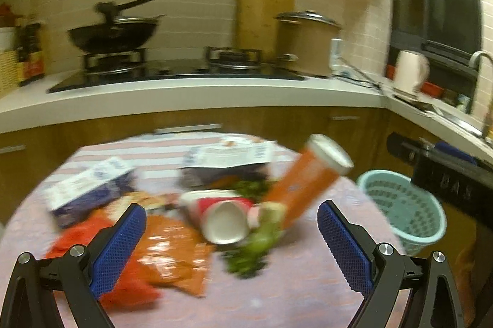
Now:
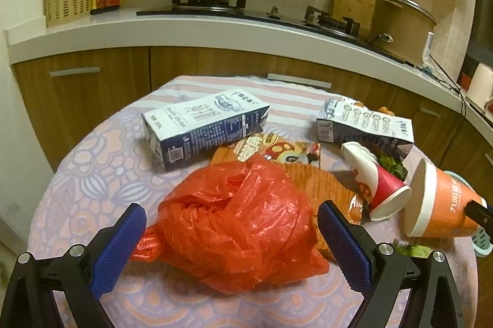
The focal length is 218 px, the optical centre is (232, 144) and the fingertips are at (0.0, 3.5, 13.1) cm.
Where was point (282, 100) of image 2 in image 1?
[163, 154]
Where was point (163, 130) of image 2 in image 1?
[55, 202]
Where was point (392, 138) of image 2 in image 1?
[247, 165]
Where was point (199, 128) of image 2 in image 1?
[78, 197]
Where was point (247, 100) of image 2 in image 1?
[116, 166]
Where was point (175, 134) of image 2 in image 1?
[62, 205]
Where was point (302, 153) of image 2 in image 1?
[162, 204]
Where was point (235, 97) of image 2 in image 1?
[107, 166]
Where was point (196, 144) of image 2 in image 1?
[77, 210]
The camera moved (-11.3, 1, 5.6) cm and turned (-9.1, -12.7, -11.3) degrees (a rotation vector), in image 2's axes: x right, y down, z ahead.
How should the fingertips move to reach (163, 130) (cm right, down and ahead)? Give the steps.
Same point in image 1: (55, 202)
Lens distortion: too large to triangulate
Estimated depth ≈ 18.0 cm
Right of the camera ≈ -5.9 cm
Down from the camera ≈ -1.3 cm
Offset = (right, down, depth) − fingertips = (-5.9, -1.3, 18.0) − (0.0, 3.5, 13.1) = (-5.9, -4.8, 4.9) cm
Would closing now pinch that exact spot? no
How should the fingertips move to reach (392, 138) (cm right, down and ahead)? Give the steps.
Same point in image 1: (247, 165)
Lens distortion: too large to triangulate
Estimated depth ≈ 20.4 cm
Right of the camera ≈ 18.7 cm
Down from the camera ≈ -0.8 cm
Offset = (right, down, depth) − fingertips = (18.7, -0.8, 20.4) − (0.0, 3.5, 13.1) = (18.7, -4.3, 7.3) cm
Would closing now pinch that exact spot? no
